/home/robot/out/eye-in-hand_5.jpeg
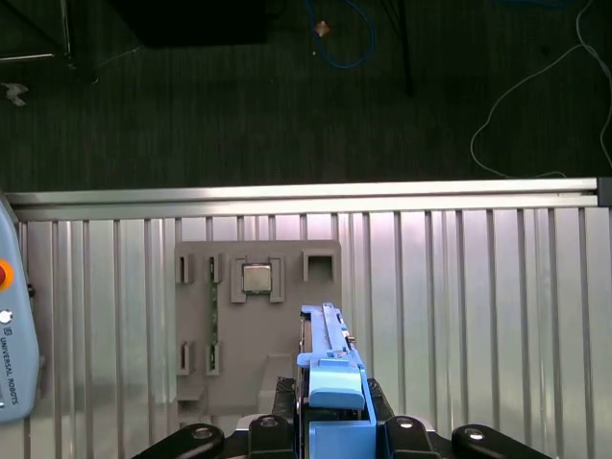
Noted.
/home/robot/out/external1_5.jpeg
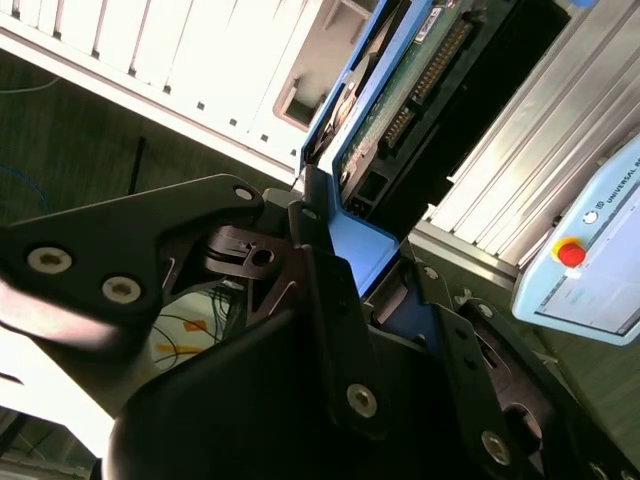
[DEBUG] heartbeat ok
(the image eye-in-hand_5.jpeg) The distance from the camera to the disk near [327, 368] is 5.1 inches.
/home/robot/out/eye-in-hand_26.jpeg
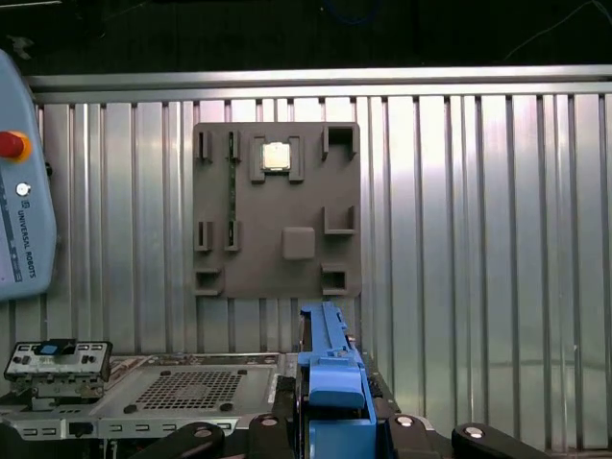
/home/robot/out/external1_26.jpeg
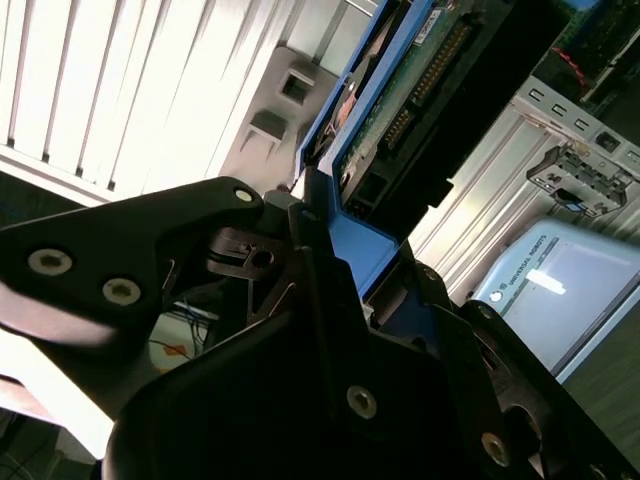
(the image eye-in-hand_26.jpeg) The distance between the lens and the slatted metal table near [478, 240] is 18.7 inches.
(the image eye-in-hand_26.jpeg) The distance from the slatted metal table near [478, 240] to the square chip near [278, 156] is 10.7 inches.
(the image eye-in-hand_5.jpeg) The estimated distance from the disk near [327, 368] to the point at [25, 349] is 18.2 inches.
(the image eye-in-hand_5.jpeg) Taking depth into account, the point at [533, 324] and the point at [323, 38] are 46.1 inches apart.
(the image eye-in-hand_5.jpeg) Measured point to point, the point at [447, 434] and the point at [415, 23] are 52.1 inches apart.
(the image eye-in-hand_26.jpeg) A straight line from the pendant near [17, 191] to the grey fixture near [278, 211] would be 11.9 inches long.
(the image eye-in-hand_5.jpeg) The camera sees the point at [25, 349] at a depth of 17.1 inches.
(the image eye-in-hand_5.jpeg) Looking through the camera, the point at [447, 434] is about 18.6 inches away.
